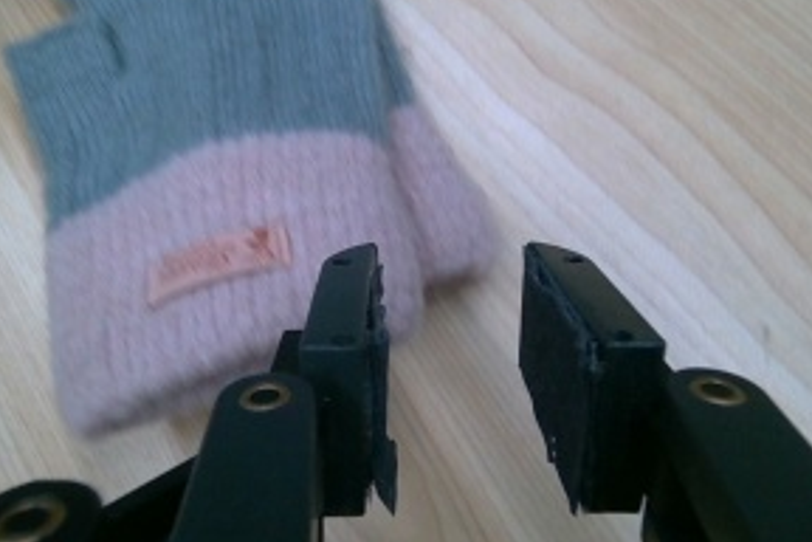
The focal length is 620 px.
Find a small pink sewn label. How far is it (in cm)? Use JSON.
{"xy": [243, 252], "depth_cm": 12.7}
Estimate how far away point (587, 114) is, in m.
0.180
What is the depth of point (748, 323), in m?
0.159
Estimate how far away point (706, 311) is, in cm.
16.0
